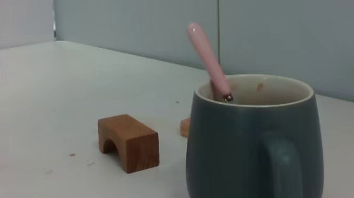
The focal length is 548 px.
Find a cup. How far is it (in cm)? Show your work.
Pixel: (251, 155)
Edge pixels: (187, 154), (322, 161)
Apparent span = √((322 − 187)² + (161 − 154)²) = 135 px
Physical span ≈ 8.8 cm
Depth = focal length × physical span ÷ apparent span = 548 × 8.8 ÷ 135 = 35.7 cm
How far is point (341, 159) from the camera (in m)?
0.468
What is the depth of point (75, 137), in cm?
52.3
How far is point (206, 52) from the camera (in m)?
0.399
